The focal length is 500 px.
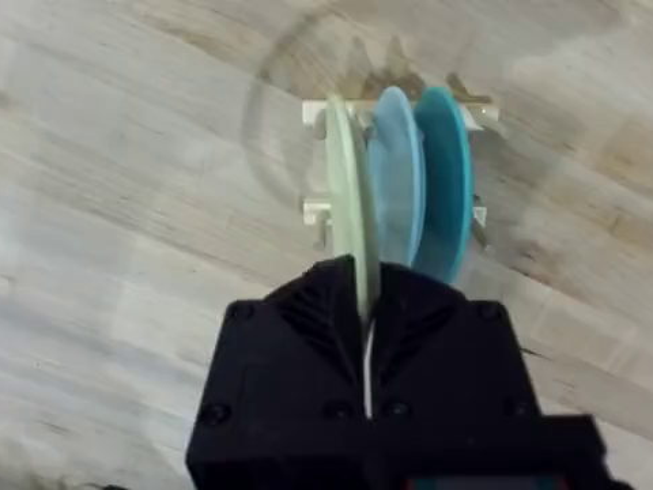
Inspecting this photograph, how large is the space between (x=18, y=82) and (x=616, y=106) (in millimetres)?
389

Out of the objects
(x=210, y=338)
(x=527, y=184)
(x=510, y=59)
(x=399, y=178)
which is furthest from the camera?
(x=210, y=338)

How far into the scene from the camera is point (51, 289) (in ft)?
1.26

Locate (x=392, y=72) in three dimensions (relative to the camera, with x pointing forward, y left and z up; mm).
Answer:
(316, -42, 111)

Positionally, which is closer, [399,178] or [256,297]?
[399,178]

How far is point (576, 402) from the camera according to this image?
1.359ft

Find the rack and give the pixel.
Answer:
[323, 116]

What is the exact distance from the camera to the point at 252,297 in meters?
0.38

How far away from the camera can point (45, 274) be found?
38.1 centimetres

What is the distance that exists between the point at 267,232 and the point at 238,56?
0.391 ft

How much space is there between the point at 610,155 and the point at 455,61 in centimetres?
12.9

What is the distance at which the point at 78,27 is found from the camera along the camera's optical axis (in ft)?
1.03

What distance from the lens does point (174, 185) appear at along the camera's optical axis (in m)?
0.35

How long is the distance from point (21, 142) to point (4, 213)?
0.06m

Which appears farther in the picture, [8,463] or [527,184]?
[8,463]

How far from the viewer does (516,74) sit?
31.4cm

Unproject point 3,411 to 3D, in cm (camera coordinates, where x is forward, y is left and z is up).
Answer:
(43.1, 26.5, -13.7)

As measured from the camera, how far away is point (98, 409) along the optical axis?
0.43 meters
